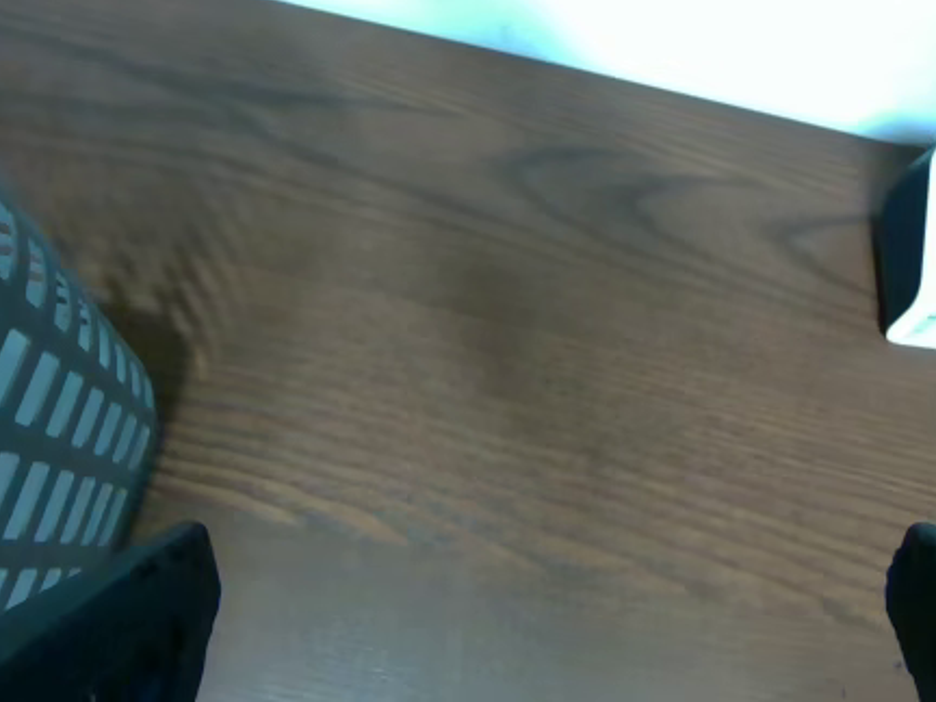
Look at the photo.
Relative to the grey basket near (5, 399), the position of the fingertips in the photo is lower.
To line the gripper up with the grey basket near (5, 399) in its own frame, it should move 7.0 inches to the left and 2.1 inches down.
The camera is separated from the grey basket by 8.9 inches.
